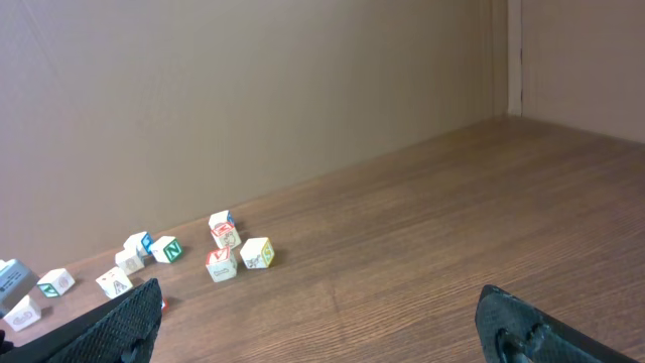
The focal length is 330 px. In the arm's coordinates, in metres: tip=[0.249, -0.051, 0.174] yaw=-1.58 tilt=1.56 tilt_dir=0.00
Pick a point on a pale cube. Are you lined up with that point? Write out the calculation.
Pale cube: at (256, 252)
Spot straight below the gripper: below the picture
Offset right in the picture ≈ -0.131 m
Offset up in the picture ≈ 0.273 m
Picture right, in the arm's axes = (cos(yaw), sin(yaw)) = (cos(-1.58), sin(-1.58)) = (-0.009, -1.000)
Picture up, in the arm's axes = (-sin(yaw), cos(yaw)) = (1.000, -0.009)
Move = offset right × picture right + offset up × picture up = -0.131 × (-0.009, -1.000) + 0.273 × (1.000, -0.009) = (0.274, 0.129) m
New position = tip + move = (0.249, -0.051) + (0.274, 0.129) = (0.523, 0.078) m
Distance to move = √(0.274² + 0.129²) = 0.303 m
Lined up (within 0.02 m)? 0.303 ≥ 0.02, so no
